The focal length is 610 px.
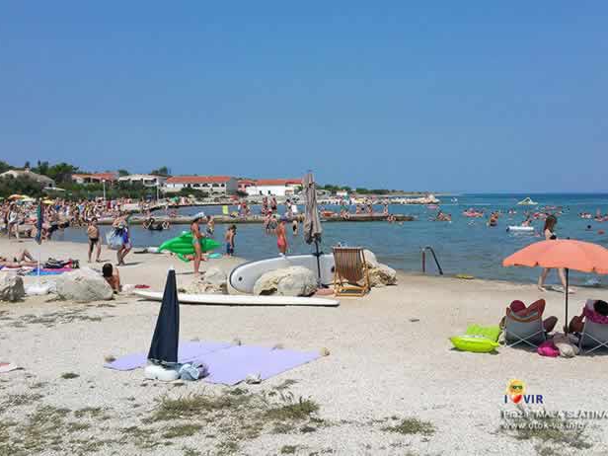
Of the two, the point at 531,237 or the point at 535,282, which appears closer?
the point at 535,282

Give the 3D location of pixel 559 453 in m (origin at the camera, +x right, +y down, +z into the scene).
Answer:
(1.72, 1.52, 4.14)

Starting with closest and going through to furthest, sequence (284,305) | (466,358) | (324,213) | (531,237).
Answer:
(466,358) → (284,305) → (531,237) → (324,213)

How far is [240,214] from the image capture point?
54902 millimetres

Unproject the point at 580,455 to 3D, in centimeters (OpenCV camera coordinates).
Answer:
(186, 153, 412)

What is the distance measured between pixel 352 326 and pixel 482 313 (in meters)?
2.41

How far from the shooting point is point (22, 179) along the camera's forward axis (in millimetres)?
73911

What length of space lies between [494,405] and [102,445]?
10.3 ft

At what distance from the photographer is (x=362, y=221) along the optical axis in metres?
52.2

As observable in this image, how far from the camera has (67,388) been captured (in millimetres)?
5752

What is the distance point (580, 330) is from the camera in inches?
288

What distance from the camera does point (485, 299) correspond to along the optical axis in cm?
1123

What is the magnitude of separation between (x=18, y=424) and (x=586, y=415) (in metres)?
4.50

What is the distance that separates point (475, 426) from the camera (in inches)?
184

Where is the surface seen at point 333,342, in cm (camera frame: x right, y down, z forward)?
(36, 142, 758)

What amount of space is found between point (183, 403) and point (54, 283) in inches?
283

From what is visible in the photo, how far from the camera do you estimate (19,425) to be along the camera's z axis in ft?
15.7

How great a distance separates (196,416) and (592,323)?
182 inches

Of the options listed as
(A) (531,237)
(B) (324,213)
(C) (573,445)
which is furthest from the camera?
(B) (324,213)

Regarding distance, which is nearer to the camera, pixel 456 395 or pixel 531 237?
pixel 456 395

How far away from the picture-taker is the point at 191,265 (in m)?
17.7

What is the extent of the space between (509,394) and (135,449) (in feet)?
10.5
